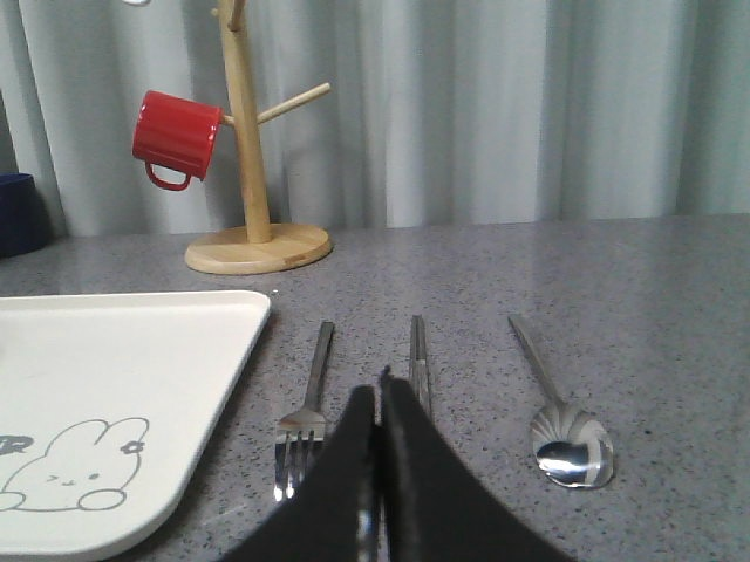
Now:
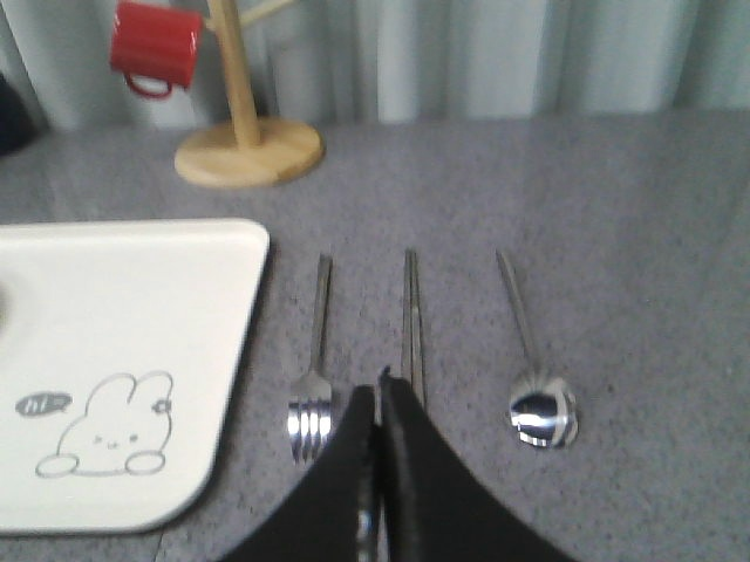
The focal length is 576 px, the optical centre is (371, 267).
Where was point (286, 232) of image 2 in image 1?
[289, 305]
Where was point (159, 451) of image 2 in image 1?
[121, 488]
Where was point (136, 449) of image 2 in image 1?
[94, 486]
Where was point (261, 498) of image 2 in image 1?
[234, 538]
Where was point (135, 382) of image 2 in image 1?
[107, 426]
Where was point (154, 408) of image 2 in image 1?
[123, 449]
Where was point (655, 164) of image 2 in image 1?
[666, 254]
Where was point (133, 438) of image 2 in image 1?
[92, 476]
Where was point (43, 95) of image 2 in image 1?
[68, 204]
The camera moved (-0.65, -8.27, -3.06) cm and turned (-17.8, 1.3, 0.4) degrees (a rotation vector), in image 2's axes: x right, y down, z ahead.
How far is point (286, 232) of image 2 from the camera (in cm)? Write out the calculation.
In image 1: (289, 305)
Lens distortion: small
Without the rotation = (289, 305) rotated by (17.8, -1.3, -0.4) degrees = (273, 124)
Shift in y = 124 - 232 = -108 px
Pixels from centre = 124 - 267 = -143 px
Depth = (focal length × move down - pixels from centre × move ahead) / shift = (576 × (-8.27) - (-143) × (-3.06)) / (-108) = (-4763.52 - 437.58) / (-108) = -5201.1 / (-108) = 48.2 cm
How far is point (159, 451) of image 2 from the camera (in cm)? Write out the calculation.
In image 1: (121, 488)
Lens distortion: small
Without the rotation = (121, 488) rotated by (17.8, -1.3, -0.4) degrees = (123, 302)
Shift in y = 302 - 451 = -149 px
Pixels from centre = 302 - 267 = 35 px
Depth = (focal length × move down - pixels from centre × move ahead) / shift = (576 × (-8.27) - 35 × (-3.06)) / (-149) = (-4763.52 - (-107.1)) / (-149) = -4656.42 / (-149) = 31.3 cm
